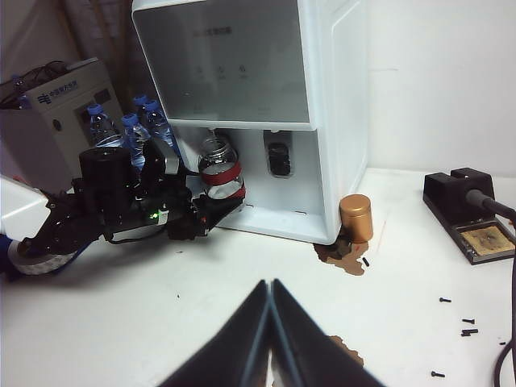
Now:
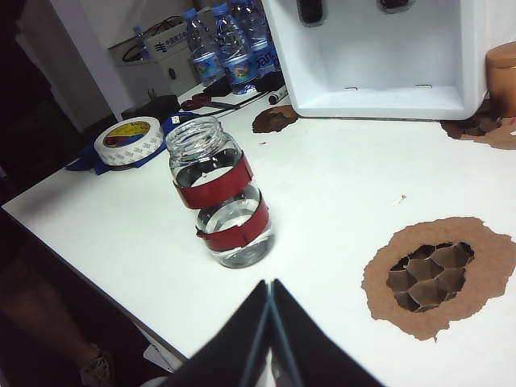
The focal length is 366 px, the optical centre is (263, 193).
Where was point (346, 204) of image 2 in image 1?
hidden
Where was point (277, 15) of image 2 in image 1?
[191, 157]
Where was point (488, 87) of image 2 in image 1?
[341, 222]
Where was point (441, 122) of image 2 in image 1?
[313, 244]
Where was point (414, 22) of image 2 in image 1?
[292, 177]
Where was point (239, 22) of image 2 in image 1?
[147, 125]
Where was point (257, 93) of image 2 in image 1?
hidden
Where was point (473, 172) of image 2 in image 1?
[335, 295]
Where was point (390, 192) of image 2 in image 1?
hidden
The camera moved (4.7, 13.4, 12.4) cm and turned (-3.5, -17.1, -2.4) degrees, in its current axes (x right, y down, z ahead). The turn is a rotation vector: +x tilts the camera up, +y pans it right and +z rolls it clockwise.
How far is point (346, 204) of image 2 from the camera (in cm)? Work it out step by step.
Same point in image 1: hidden, so can't triangulate
Depth by eye ~ 35.3 cm
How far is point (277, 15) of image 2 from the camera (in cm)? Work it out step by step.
Same point in image 1: (191, 157)
Lens distortion: small
With the camera's turn undone = (191, 157) rotated by (3.5, 17.1, 2.4) degrees = (303, 134)
Parallax in y = 134 - 15 = 119 px
Pixels from centre = 134 - 193 = -59 px
Depth = (focal length * move down - pixels from centre * move ahead) / parallax = (366 * 13.4 - (-59) * 12.4) / 119 = (4904.4 - (-731.6)) / 119 = 5636 / 119 = 47.4 cm
